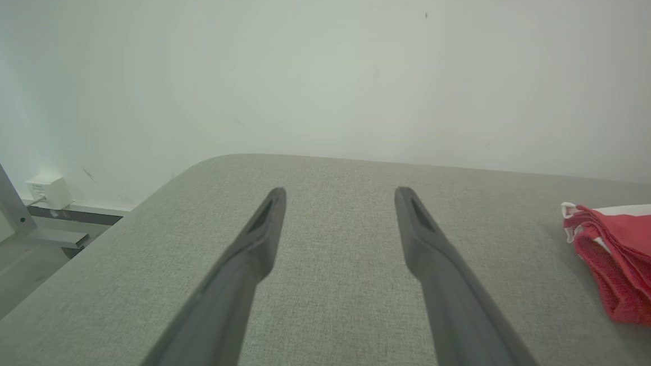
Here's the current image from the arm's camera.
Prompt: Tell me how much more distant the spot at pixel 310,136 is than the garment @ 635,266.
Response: 45.5 centimeters.

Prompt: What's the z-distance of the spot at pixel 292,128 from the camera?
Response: 64.5 centimeters.

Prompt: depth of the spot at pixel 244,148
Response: 68.2 centimeters.

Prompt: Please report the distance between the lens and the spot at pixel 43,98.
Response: 70.5 centimeters.

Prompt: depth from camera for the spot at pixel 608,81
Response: 51.2 centimeters.

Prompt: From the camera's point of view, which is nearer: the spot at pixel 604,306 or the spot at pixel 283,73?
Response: The spot at pixel 604,306.

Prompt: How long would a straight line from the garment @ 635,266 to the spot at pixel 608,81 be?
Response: 53.8 centimeters.

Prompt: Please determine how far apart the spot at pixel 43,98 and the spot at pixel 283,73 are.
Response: 65.7 centimeters.

